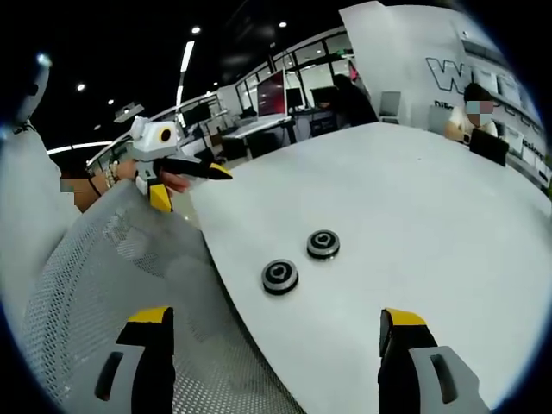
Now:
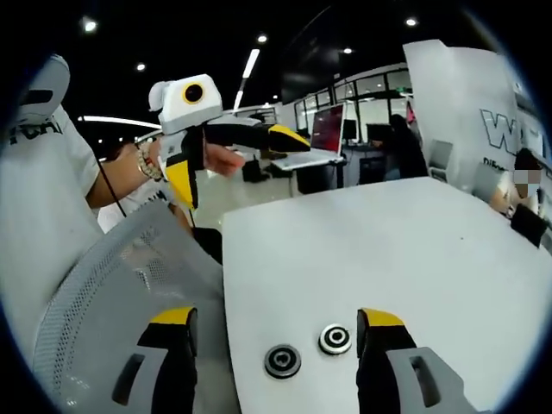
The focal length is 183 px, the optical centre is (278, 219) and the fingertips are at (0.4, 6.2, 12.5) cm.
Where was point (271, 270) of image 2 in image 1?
[247, 213]
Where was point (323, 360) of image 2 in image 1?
[316, 265]
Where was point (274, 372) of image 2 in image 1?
[273, 287]
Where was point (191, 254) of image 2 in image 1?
[169, 219]
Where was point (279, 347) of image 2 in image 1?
[273, 263]
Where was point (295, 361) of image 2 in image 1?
[291, 271]
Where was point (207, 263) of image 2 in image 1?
[185, 226]
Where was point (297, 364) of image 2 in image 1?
[293, 273]
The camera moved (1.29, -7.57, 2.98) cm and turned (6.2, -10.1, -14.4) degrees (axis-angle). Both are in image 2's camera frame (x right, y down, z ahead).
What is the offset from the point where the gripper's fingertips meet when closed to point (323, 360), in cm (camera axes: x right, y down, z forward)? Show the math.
Match in image 1: (316, 265)
Lens distortion: too large to triangulate
Depth by eye ~ 16.8 cm
Right of the camera ~ 5.6 cm
Down from the camera ~ 17.1 cm
From the fingertips = (right, down, depth) - fingertips = (5.6, 17.1, 16.8) - (0.4, 6.2, 12.5) = (5.2, 10.9, 4.3) cm
If I closed now, would that point be between the fingertips? no
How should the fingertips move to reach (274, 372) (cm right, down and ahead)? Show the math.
Match in image 1: (273, 287)
Lens distortion: too large to triangulate
Depth by eye ~ 15.1 cm
Right of the camera ~ -0.4 cm
Down from the camera ~ 17.1 cm
From the fingertips = (right, down, depth) - fingertips = (-0.4, 17.1, 15.1) - (0.4, 6.2, 12.5) = (-0.8, 10.9, 2.6) cm
If I closed now, would that point be between the fingertips? no
